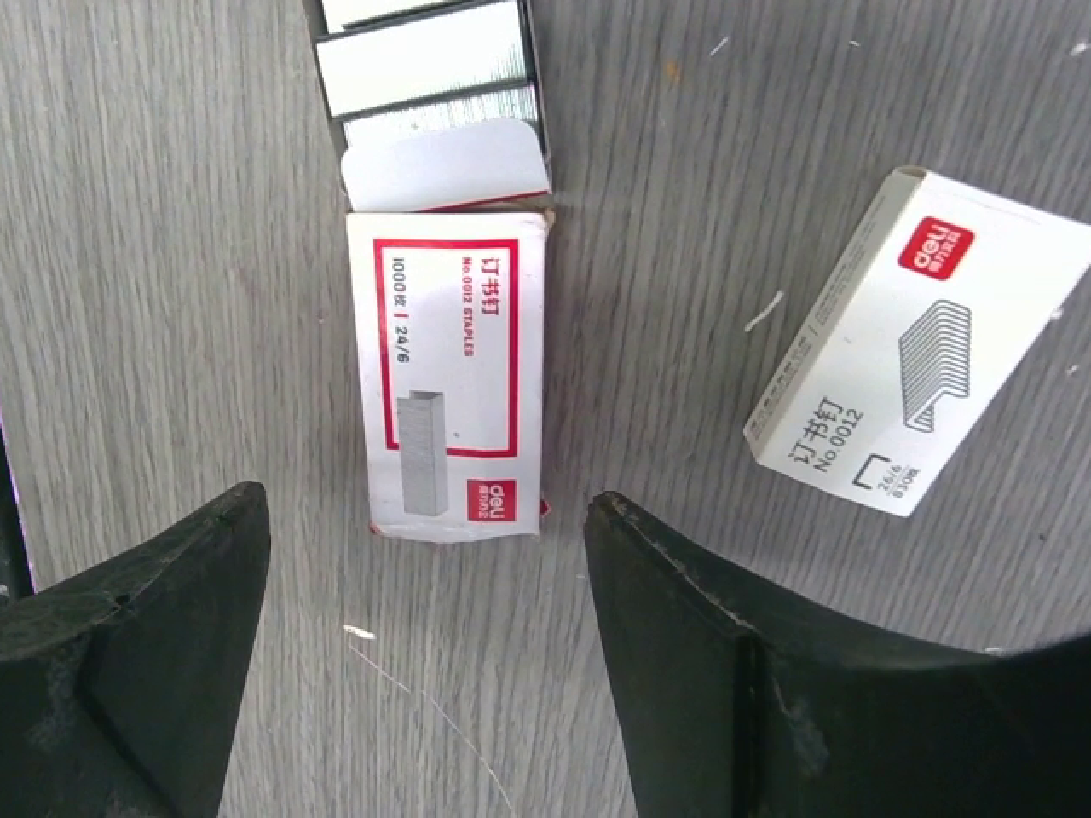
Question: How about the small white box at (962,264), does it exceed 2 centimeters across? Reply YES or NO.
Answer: YES

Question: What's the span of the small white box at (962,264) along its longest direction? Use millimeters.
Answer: 55

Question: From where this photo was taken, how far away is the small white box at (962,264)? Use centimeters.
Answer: 11.7

